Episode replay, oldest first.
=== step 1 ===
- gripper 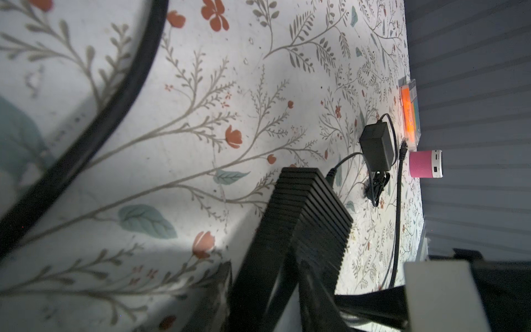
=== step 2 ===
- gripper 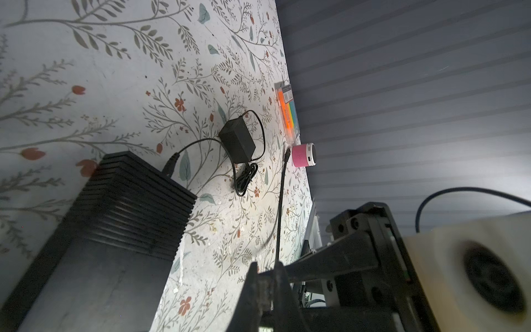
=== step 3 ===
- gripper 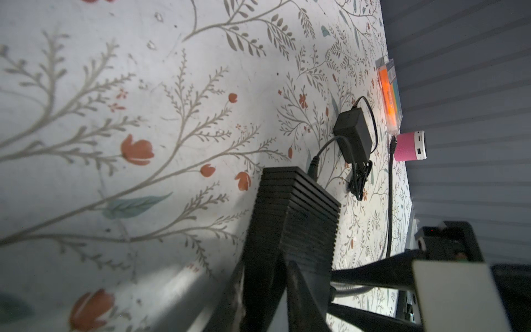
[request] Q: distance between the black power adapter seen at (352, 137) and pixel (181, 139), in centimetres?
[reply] 17.8 cm
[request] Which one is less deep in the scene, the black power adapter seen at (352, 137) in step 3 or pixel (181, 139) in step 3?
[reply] pixel (181, 139) in step 3
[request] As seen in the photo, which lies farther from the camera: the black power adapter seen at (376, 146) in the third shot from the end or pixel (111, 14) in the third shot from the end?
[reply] the black power adapter seen at (376, 146) in the third shot from the end
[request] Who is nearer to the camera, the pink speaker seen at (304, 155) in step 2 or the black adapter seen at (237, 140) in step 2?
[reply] the black adapter
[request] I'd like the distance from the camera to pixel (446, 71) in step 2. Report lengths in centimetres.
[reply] 48.4 cm
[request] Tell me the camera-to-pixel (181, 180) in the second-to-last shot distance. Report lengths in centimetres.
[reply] 18.4 cm
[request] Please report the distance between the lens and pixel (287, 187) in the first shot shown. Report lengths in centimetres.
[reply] 11.8 cm
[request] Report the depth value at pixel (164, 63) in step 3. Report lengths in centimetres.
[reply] 8.5 cm
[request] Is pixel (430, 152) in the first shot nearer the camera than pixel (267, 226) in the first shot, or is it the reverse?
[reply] pixel (267, 226) in the first shot
